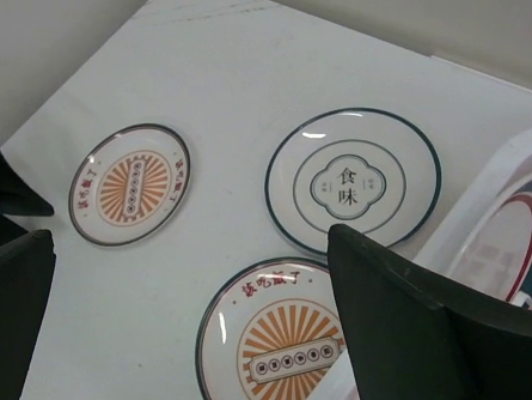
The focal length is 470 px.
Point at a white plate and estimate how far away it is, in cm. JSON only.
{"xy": [130, 181], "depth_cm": 62.5}
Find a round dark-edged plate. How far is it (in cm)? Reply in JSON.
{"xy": [269, 339], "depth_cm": 45.6}
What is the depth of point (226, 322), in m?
0.478
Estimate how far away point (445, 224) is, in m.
0.309
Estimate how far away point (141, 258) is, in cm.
56.3
